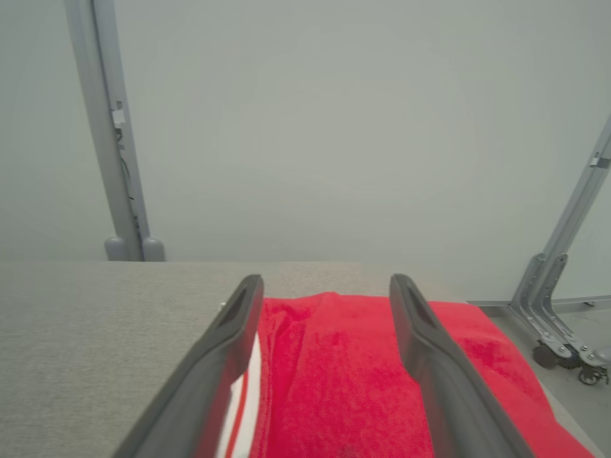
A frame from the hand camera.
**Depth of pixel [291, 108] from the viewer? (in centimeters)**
Depth: 60.4 centimeters.

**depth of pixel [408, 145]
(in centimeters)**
Estimated at 65.7 centimeters.

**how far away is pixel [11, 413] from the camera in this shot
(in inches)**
It's roughly 7.4 inches from the lens.

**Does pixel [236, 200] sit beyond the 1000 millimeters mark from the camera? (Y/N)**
N

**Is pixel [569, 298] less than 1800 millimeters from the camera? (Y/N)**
Y

